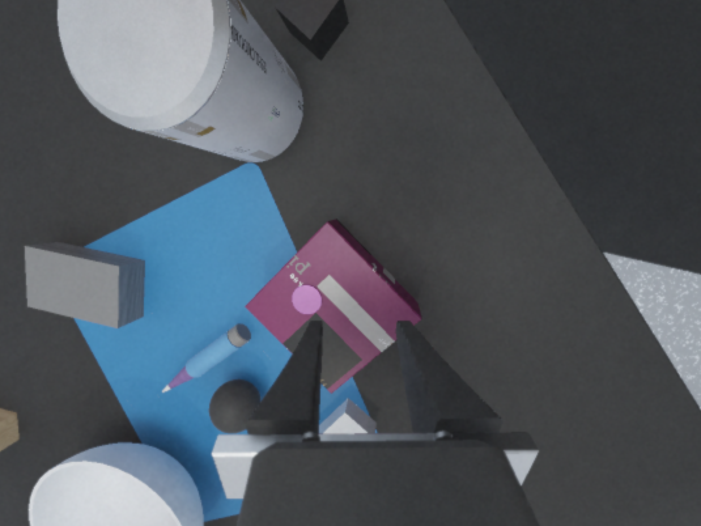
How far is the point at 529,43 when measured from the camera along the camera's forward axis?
1.657ft

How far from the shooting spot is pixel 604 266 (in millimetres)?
215

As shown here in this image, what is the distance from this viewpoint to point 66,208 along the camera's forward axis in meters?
0.257

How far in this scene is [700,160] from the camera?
0.372 m

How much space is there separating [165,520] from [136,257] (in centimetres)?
26.0

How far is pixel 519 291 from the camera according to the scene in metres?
0.224

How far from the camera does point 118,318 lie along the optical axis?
23.9 centimetres

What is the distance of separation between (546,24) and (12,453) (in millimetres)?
836

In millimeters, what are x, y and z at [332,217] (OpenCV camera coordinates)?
(-14, -32, 231)

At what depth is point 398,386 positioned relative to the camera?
24.9cm

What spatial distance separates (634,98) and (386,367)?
17.77 inches

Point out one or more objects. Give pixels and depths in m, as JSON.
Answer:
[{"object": "ball", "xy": [233, 406], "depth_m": 0.229}, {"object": "can", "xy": [175, 52], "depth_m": 0.117}, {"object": "block", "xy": [85, 283], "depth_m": 0.237}, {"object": "coin", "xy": [306, 298], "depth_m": 0.205}, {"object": "marker", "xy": [212, 355], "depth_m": 0.245}, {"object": "bowl", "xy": [118, 514], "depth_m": 0.296}]

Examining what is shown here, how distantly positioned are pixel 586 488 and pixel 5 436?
52.7 centimetres

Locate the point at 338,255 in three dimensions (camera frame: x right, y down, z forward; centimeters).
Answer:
(-0.8, -0.4, 19.9)

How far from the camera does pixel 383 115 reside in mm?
214
